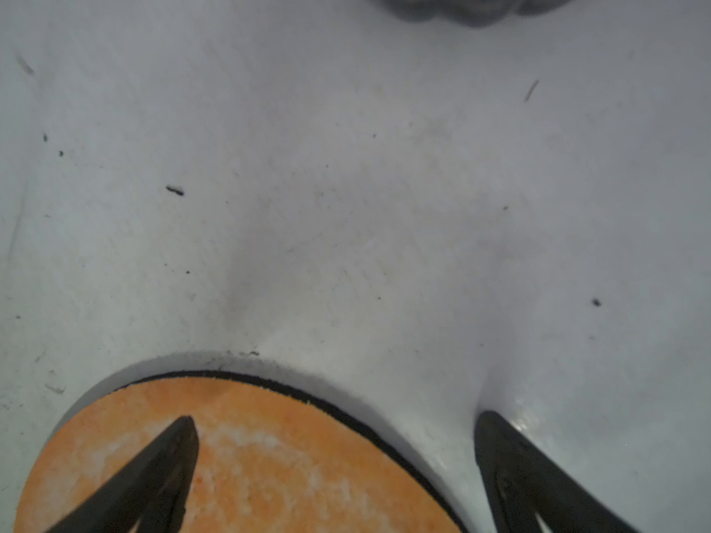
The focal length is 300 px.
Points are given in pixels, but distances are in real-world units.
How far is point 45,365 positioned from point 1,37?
0.399 ft

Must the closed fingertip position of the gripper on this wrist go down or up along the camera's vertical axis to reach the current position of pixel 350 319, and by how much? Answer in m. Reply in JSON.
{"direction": "up", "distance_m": 0.033}

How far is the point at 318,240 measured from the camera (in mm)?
98

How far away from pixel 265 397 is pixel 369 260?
0.058m

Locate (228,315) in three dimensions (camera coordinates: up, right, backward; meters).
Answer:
(-0.016, -0.046, -0.105)

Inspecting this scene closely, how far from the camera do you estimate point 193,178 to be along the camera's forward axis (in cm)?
10.0

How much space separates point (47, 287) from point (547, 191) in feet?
0.604

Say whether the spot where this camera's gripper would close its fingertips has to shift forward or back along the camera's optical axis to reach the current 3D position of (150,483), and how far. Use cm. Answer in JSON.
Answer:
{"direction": "back", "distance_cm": 2.6}

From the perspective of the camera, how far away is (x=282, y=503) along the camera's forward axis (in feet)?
0.359

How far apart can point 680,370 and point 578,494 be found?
2.10 inches

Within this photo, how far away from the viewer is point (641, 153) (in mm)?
85

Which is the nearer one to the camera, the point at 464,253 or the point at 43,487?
the point at 464,253

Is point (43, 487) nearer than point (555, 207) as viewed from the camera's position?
No

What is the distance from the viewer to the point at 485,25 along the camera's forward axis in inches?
3.35

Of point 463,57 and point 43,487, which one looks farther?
point 43,487

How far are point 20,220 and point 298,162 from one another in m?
0.119

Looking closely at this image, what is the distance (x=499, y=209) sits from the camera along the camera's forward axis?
0.298ft

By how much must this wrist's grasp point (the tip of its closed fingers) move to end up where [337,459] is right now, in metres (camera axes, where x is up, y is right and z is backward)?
(-0.014, 0.000, -0.009)

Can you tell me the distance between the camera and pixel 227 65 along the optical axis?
94mm

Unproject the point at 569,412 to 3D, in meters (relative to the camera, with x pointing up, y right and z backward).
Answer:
(-0.041, 0.065, -0.097)

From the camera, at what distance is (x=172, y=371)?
0.111 metres

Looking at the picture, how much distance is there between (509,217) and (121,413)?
0.154 meters

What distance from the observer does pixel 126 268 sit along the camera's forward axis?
107 millimetres

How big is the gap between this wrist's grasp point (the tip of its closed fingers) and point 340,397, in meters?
0.011

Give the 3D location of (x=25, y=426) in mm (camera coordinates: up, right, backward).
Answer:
(-67, -147, -123)
